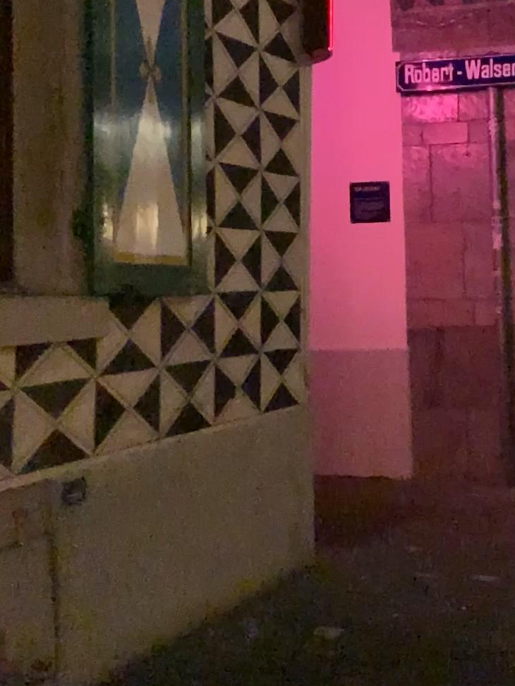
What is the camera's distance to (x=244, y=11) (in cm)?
461

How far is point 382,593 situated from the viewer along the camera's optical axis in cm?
471

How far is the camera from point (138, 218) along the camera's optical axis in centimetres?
394

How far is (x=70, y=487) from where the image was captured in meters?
3.73

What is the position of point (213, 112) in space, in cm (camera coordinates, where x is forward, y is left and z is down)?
(439, 18, -91)

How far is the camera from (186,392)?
14.3ft

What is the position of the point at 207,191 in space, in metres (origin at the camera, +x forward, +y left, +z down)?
(4.38, 0.19, -0.59)

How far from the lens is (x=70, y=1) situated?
364 centimetres

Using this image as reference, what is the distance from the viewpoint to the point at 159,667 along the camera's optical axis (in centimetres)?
391

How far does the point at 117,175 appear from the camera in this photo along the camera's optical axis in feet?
12.6

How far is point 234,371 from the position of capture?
4684mm
